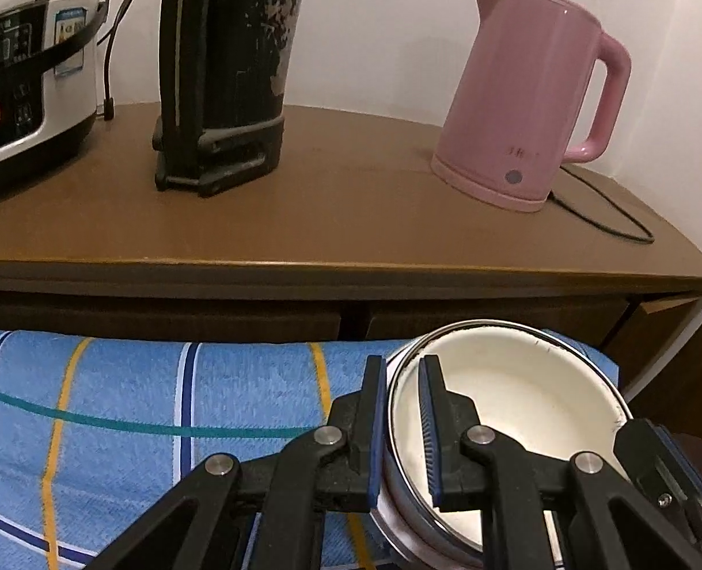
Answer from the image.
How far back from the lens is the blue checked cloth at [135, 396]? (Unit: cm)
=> Around 16.4cm
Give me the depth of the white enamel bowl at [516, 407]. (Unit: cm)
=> Around 14.3cm
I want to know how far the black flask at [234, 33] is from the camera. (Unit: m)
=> Around 0.184m
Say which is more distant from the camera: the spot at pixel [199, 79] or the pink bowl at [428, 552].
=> The spot at pixel [199, 79]
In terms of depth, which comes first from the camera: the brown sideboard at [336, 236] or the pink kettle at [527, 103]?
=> The brown sideboard
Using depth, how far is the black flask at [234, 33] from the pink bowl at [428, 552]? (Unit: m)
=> Around 0.283m
